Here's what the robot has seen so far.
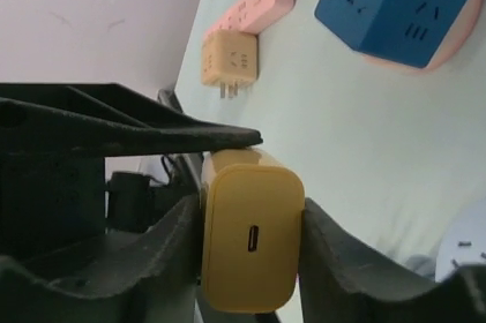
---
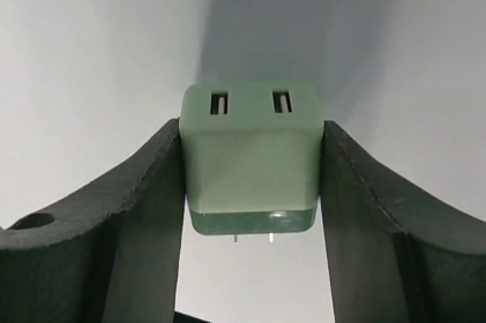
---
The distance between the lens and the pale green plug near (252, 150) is 12 centimetres.
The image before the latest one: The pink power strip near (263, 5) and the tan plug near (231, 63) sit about 8 centimetres from each other.
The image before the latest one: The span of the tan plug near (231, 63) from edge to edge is 7 centimetres.
